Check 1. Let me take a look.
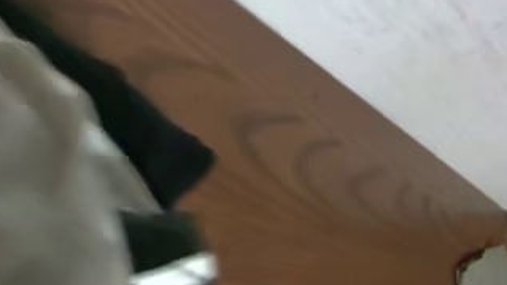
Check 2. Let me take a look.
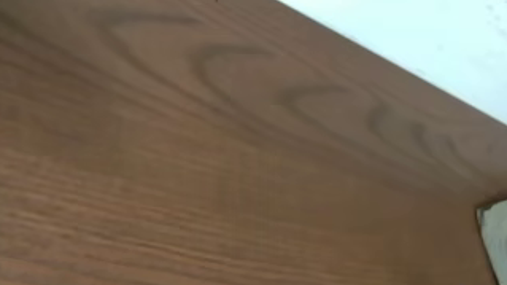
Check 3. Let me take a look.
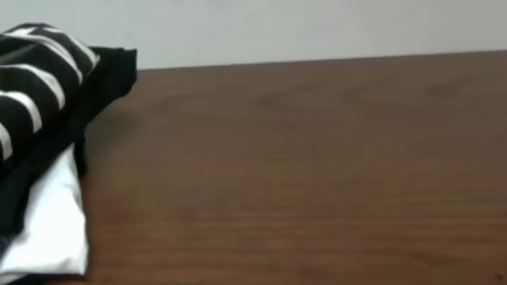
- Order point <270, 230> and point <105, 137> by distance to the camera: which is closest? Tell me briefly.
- Should be point <270, 230>.
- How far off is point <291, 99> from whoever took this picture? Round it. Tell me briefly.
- Roughly 0.56 meters from the viewpoint.
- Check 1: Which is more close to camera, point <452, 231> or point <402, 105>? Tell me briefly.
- Point <402, 105>, by the look of it.
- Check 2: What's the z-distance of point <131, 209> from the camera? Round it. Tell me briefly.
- It's 0.36 meters away.
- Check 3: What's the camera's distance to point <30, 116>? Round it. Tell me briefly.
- The depth is 0.29 meters.
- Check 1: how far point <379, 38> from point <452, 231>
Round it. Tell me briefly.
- It's about 0.47 meters.
